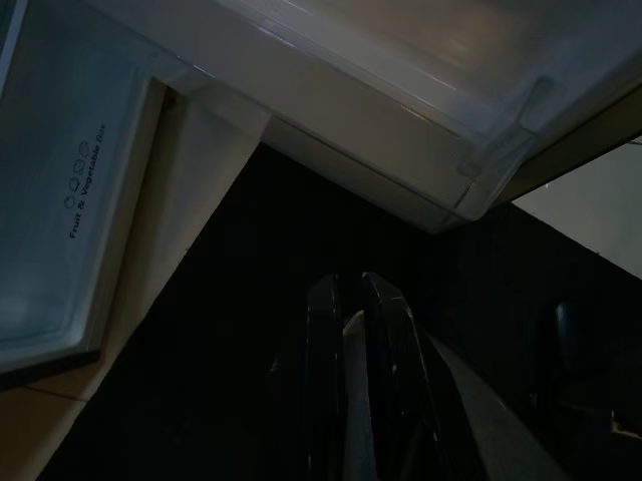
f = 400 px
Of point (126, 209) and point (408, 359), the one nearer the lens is point (408, 359).
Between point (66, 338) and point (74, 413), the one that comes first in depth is point (66, 338).
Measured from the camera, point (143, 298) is 64.6 cm away.
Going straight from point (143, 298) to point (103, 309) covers 6.4 cm.
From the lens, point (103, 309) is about 59.6 cm away.
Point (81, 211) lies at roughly 53.6 cm from the camera.
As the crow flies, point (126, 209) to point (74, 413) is 35.5 cm.
